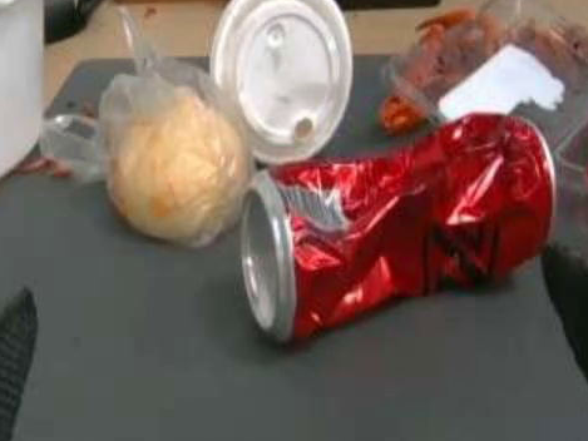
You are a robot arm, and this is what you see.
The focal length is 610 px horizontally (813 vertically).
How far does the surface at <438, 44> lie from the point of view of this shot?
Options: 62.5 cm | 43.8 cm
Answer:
43.8 cm
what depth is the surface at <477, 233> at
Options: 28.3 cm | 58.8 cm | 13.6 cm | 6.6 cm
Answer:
28.3 cm
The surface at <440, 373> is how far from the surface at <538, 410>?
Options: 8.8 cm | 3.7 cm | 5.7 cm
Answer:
3.7 cm
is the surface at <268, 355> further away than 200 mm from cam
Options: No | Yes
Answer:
Yes
